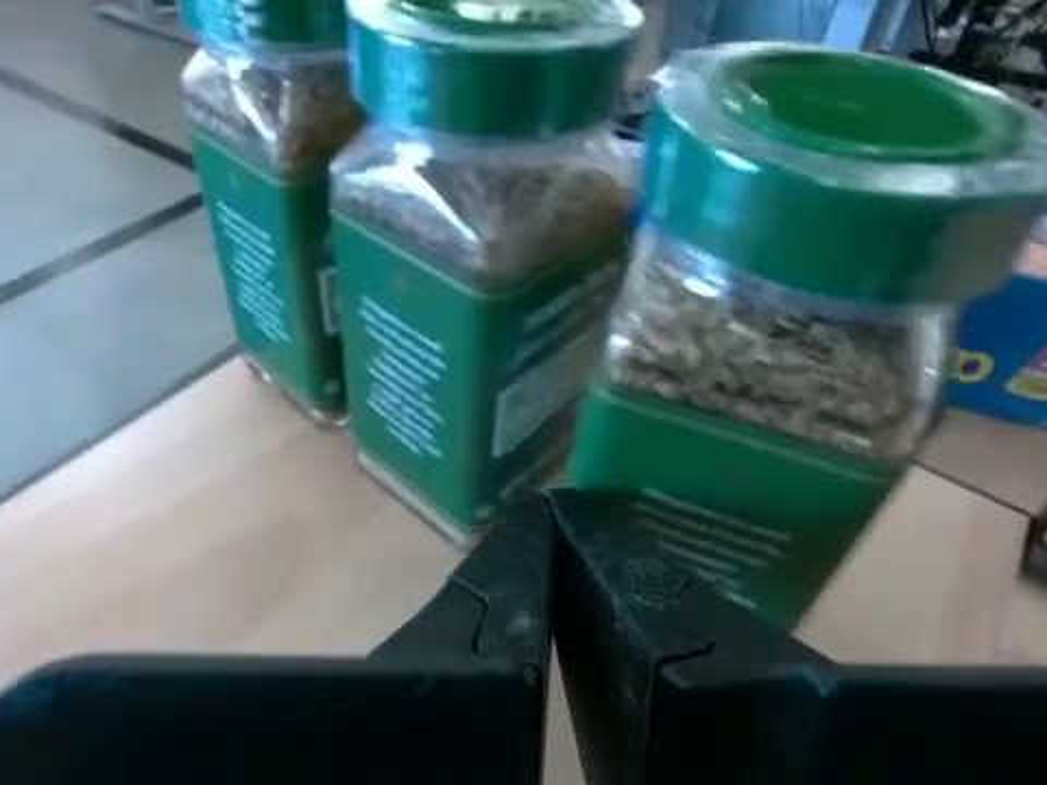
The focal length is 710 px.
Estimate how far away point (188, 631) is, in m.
0.140
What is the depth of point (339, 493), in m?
0.166
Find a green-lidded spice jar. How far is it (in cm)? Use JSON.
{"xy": [856, 177], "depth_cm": 6.9}
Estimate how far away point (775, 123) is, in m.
0.076
